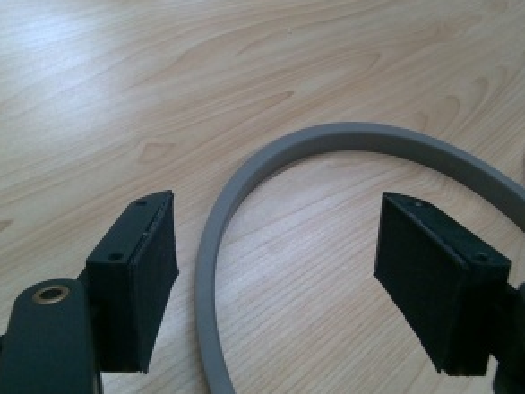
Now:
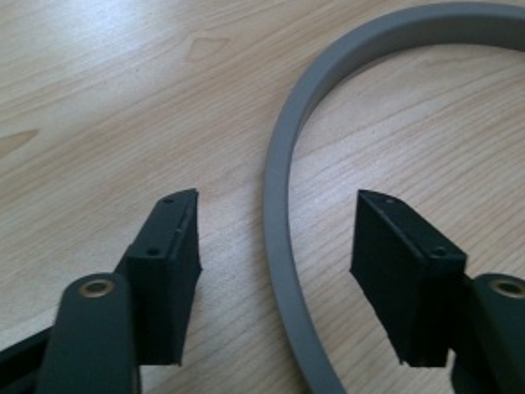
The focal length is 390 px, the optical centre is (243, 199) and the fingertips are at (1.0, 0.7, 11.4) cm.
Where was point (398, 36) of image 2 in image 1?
[310, 145]
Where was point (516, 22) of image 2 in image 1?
[393, 137]
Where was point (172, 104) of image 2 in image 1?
[126, 199]
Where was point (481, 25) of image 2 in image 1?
[368, 139]
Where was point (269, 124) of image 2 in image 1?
[205, 214]
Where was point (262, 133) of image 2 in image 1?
[198, 223]
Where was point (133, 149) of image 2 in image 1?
[92, 237]
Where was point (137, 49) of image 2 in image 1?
[98, 151]
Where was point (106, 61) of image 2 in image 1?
[72, 162]
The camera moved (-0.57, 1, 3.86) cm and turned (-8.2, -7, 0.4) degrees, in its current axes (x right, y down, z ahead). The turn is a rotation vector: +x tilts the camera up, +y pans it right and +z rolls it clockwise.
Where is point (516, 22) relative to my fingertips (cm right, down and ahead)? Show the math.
Match in image 1: (393, 137)
Lens distortion: small
Corrected for the turn = (393, 137) rotated by (8.2, 7, -0.4) degrees = (457, 71)
Parallax in x = 457 - 516 = -59 px
Pixels from centre = 457 - 243 = 214 px
Depth = (focal length * move right - pixels from centre * move ahead) / parallax = (390 * (-0.57) - 214 * 3.86) / (-59) = (-222.3 - 826.04) / (-59) = -1048.34 / (-59) = 17.8 cm
Right of the camera ≈ 12.6 cm
Down from the camera ≈ -8.2 cm
Offset = (right, down, depth) - fingertips = (12.6, -8.2, 17.8) - (1.0, 0.7, 11.4) = (11.6, -8.9, 6.4) cm
Between the fingers? no
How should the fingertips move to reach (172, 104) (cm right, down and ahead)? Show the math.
Match in image 1: (126, 199)
Lens distortion: small
Corrected for the turn = (126, 199) rotated by (8.2, 7, -0.4) degrees = (175, 144)
Parallax in y = 144 - 104 = 40 px
Pixels from centre = 144 - 199 = -55 px
Depth = (focal length * move down - pixels from centre * move ahead) / parallax = (390 * 1 - (-55) * 3.86) / 40 = (390 - (-212.3)) / 40 = 602.3 / 40 = 15.1 cm
Right of the camera = (x - centre x) * depth / focal length = (172 - 243) * 15.1 / 390 = -2.7 cm
Down from the camera = (y - centre y) * depth / focal length = (104 - 199) * 15.1 / 390 = -3.7 cm
Offset = (right, down, depth) - fingertips = (-2.7, -3.7, 15.1) - (1.0, 0.7, 11.4) = (-3.7, -4.4, 3.7) cm
Between the fingers? no
